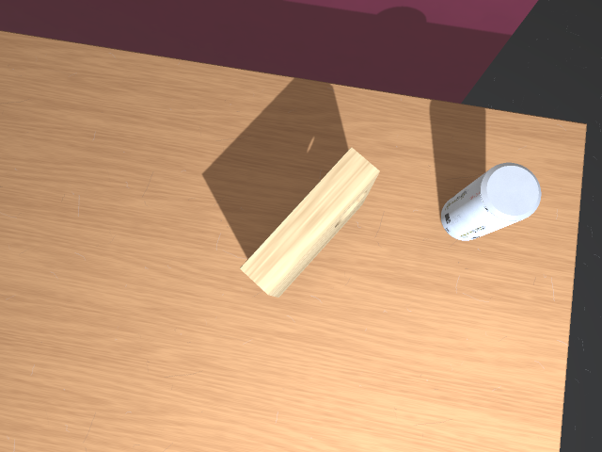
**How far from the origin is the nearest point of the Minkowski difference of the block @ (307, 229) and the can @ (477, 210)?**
Around 9.0 cm

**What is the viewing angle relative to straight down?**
Around 10°

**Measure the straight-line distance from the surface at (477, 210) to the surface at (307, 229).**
Around 16.0 cm

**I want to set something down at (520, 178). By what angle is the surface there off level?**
Around 0°

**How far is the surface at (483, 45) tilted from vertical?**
Around 0°

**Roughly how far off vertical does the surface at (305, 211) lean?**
Around 90°

